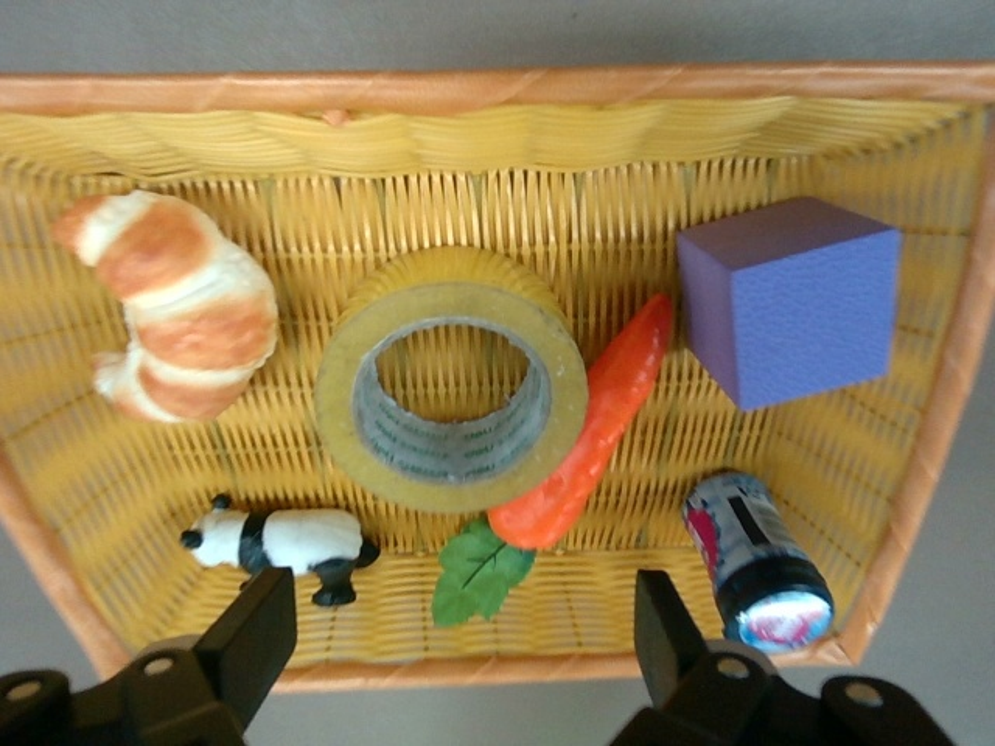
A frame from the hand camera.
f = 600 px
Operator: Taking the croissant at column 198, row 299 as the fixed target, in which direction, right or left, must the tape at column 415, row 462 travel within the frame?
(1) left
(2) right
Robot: (1)
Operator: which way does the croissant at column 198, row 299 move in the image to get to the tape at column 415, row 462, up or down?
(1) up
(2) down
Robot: (2)
